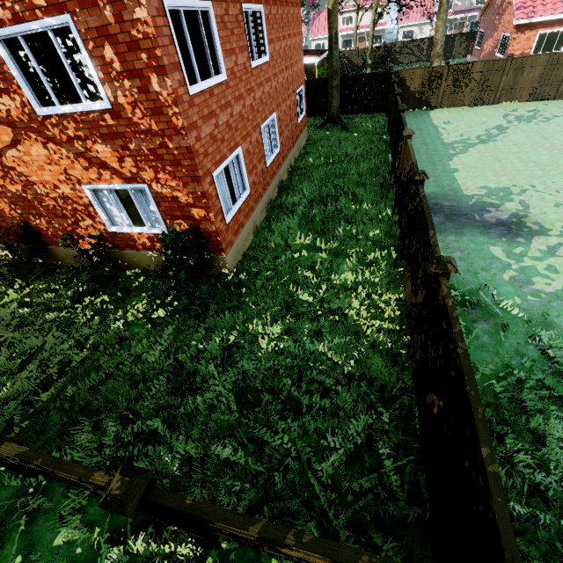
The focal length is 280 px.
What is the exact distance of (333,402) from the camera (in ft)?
16.8

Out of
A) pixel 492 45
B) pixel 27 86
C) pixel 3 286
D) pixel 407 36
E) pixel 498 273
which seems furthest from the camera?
pixel 407 36

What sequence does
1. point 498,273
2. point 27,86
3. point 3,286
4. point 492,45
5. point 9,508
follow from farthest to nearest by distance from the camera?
1. point 492,45
2. point 3,286
3. point 498,273
4. point 27,86
5. point 9,508

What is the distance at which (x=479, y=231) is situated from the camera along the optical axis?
8.52 meters

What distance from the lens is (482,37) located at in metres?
26.3

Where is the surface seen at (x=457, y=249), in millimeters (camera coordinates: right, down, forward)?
(5042, -918, 8047)

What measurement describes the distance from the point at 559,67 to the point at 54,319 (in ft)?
89.9

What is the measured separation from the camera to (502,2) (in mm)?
22547

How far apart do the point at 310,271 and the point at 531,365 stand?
16.7 feet

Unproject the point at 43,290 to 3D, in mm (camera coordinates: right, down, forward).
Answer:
(-7581, 294, 8969)

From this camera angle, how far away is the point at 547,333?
5637mm

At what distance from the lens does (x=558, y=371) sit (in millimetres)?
5008

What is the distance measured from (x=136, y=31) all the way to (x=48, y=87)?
8.48 ft

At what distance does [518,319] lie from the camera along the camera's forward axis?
610cm

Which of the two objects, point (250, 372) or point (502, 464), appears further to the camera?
point (250, 372)

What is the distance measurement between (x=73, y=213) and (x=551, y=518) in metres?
11.6

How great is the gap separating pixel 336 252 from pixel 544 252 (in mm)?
5467

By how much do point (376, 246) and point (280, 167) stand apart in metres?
6.21

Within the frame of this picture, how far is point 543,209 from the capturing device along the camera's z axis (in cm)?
897

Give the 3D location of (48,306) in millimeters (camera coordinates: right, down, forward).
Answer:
(-6826, 735, 8258)

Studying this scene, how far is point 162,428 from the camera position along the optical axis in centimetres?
515

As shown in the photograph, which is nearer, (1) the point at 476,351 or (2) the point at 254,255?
(1) the point at 476,351
